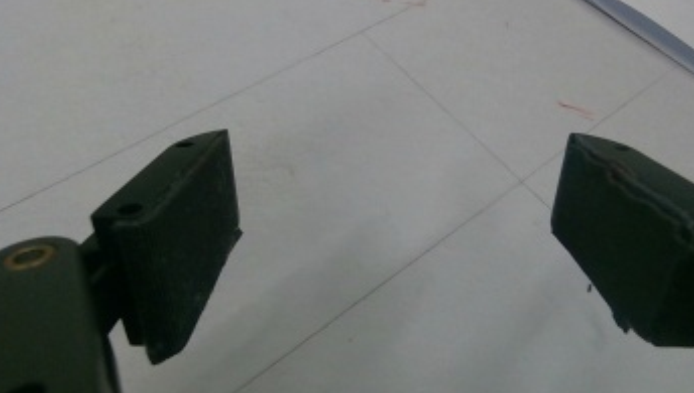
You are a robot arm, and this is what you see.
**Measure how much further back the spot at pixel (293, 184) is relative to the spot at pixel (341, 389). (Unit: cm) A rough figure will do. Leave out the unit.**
3

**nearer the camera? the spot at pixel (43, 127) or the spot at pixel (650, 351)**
spot at pixel (650, 351)

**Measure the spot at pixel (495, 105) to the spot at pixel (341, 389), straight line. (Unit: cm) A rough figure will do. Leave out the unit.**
11

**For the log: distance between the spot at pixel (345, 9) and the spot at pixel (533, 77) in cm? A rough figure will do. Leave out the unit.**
9

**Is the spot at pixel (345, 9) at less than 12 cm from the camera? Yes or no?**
No.

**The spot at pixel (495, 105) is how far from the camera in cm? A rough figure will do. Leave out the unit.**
16

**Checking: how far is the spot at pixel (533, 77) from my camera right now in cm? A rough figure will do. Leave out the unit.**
17

